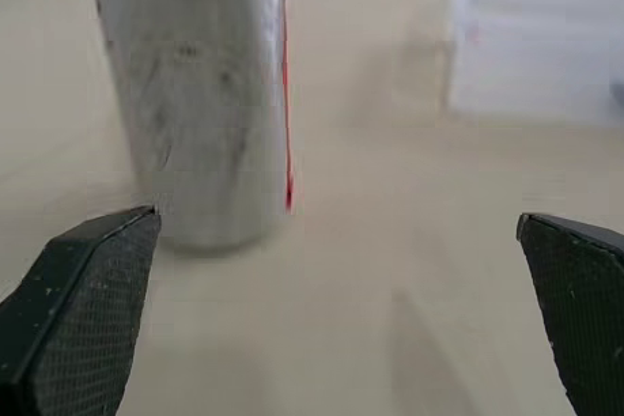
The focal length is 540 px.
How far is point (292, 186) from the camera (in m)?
0.21
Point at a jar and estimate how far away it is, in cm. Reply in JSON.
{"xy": [197, 56], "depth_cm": 14.3}
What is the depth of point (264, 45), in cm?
15.0
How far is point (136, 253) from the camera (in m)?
0.09
